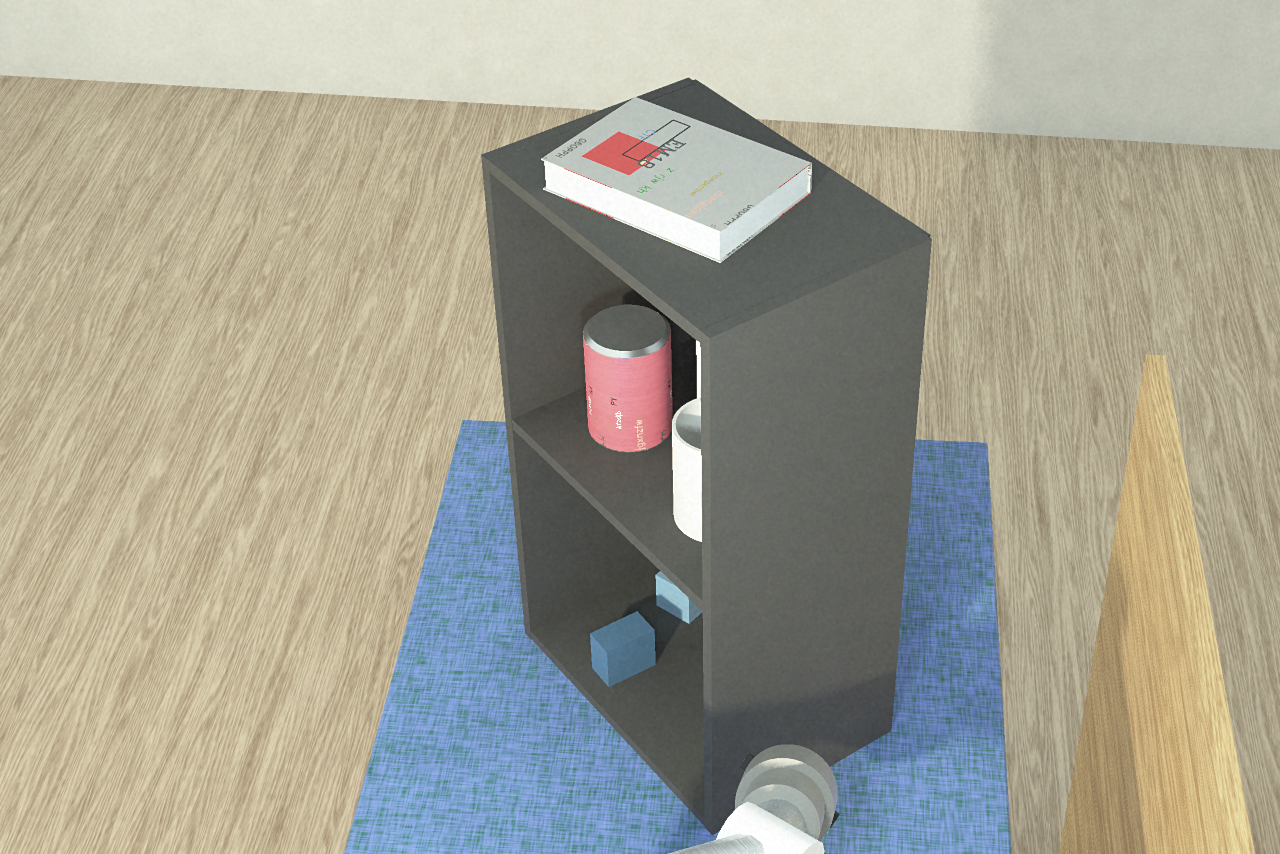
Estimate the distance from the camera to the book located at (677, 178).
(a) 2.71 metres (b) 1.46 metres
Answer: (b)
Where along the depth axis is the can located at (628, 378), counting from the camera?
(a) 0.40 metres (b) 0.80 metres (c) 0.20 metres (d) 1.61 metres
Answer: (d)
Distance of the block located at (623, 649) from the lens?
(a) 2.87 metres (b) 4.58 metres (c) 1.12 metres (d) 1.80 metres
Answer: (d)
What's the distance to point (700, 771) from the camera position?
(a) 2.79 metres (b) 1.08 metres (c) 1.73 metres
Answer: (c)
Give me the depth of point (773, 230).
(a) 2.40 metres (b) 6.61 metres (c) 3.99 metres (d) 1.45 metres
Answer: (d)
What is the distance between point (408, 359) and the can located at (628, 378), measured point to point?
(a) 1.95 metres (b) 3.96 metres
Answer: (a)
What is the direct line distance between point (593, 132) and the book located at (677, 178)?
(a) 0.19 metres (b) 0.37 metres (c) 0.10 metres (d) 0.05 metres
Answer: (c)
